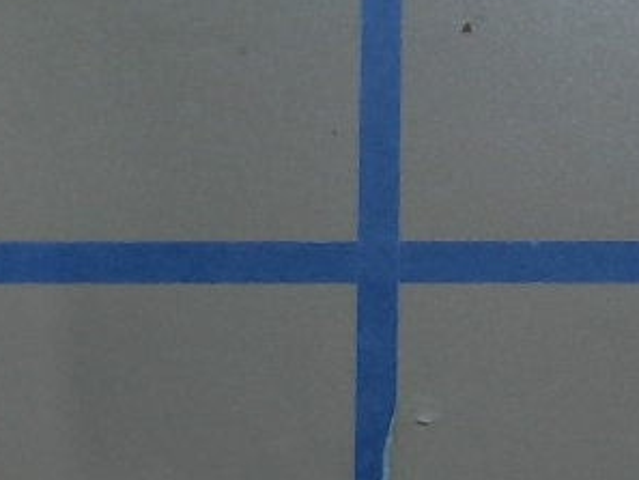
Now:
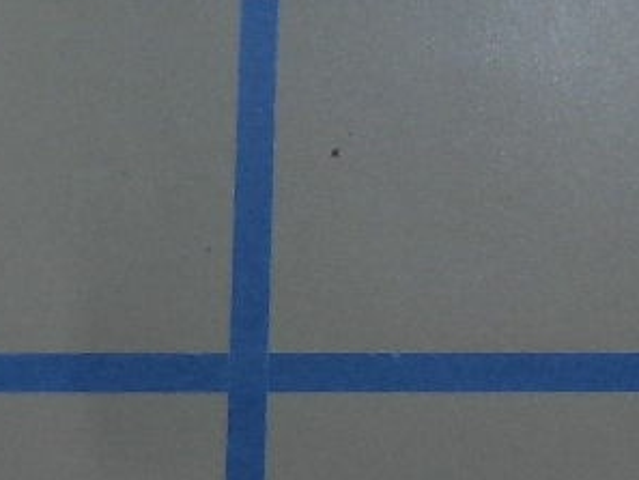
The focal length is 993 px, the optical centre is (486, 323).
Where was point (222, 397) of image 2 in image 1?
[351, 288]
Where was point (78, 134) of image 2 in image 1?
[193, 10]
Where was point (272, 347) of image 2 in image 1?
[403, 235]
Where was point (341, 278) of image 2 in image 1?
[474, 162]
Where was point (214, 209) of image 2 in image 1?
[339, 89]
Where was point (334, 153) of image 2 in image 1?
[466, 29]
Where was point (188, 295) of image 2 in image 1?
[313, 181]
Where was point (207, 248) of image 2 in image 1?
[333, 131]
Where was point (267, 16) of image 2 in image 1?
out of view
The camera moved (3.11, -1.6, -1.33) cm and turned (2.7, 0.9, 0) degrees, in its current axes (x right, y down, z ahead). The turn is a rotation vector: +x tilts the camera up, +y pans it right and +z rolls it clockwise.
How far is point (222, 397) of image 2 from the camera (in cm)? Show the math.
Same point in image 1: (351, 288)
Lens distortion: small
Without the rotation = (351, 288) rotated by (-2.7, -0.9, 0) degrees = (335, 335)
Shift in x = 335 − 222 = 113 px
Pixels from centre = 335 − 486 = -151 px
Depth = (focal length × move right − pixels from centre × move ahead) ÷ shift = (993 × 3.11 − (-151) × (-1.33)) ÷ 113 = (3088.23 − 200.83) ÷ 113 = 2887.4 ÷ 113 = 25.6 cm
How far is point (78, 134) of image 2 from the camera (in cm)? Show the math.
Same point in image 1: (193, 10)
Lens distortion: small
Without the rotation = (193, 10) rotated by (-2.7, -0.9, 0) degrees = (180, 59)
Shift in x = 180 − 78 = 102 px
Pixels from centre = 180 − 486 = -306 px
Depth = (focal length × move right − pixels from centre × move ahead) ÷ shift = (993 × 3.11 − (-306) × (-1.33)) ÷ 102 = (3088.23 − 406.98) ÷ 102 = 2681.25 ÷ 102 = 26.3 cm
